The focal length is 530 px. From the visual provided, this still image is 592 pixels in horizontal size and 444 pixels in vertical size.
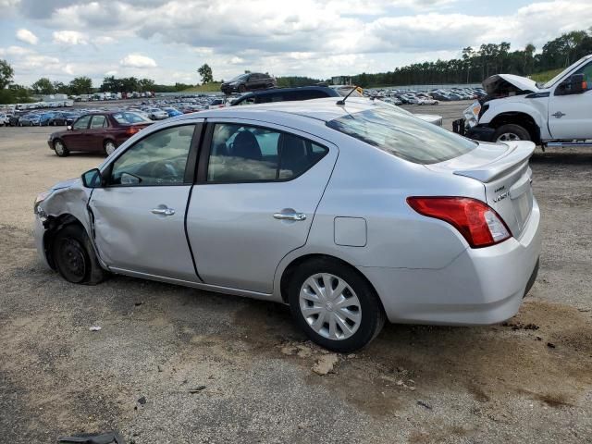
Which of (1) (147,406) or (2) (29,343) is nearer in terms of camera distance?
(1) (147,406)

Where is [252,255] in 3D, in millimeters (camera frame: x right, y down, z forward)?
(-297, 233, 3639)

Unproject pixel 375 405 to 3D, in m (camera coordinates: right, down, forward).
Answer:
(0.44, 1.02, 2.94)

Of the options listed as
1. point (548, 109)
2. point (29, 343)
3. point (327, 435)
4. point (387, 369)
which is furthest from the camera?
point (548, 109)

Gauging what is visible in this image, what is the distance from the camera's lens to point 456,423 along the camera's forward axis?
276 centimetres

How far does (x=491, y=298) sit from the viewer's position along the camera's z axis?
2934 millimetres

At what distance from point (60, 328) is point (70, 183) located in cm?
142

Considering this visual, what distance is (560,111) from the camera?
984cm

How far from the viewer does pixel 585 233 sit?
5.90 meters

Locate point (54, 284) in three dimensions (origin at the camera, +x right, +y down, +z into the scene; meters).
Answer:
(-2.37, 0.61, 5.16)

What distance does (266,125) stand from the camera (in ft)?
12.1

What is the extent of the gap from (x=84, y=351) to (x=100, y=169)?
1.61 meters

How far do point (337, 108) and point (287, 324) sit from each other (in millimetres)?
1673

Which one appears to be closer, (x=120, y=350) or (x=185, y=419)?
(x=185, y=419)

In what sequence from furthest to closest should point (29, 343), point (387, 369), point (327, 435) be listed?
1. point (29, 343)
2. point (387, 369)
3. point (327, 435)

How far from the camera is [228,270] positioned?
12.5ft

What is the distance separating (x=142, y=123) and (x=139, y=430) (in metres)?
14.7

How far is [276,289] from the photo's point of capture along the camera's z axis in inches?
144

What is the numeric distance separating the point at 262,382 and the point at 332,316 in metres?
0.61

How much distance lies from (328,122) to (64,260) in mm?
3057

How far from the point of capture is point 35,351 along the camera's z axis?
12.5ft

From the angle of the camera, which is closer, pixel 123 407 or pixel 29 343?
pixel 123 407

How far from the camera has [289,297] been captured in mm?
3580
